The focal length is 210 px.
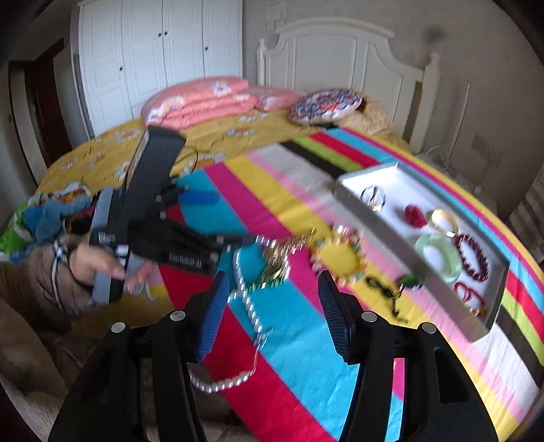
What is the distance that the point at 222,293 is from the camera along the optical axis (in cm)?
10.4

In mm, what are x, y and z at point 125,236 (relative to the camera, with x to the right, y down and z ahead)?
(-126, 10, 146)

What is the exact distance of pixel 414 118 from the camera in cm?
81.4

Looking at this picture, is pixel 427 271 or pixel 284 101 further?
pixel 284 101

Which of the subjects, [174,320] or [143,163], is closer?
[174,320]

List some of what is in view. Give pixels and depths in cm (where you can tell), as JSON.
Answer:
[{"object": "brooch", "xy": [275, 262], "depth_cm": 21.7}, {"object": "green bangle", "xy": [439, 252]}, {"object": "pearl necklace", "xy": [248, 306]}]

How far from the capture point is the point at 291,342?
16.3 cm

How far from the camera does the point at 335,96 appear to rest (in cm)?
83.7

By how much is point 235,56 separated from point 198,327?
2.49 meters

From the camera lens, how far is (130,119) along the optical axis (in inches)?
59.04

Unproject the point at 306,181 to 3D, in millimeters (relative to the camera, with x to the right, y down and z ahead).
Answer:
(53, -71, 333)

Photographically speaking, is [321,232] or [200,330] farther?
[321,232]

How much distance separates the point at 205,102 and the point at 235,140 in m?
0.46

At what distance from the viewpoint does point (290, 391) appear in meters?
0.13

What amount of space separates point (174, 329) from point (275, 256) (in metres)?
0.16

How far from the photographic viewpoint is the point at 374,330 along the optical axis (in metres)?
0.07

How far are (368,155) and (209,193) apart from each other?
349 millimetres

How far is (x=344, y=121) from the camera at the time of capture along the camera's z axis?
0.84 m
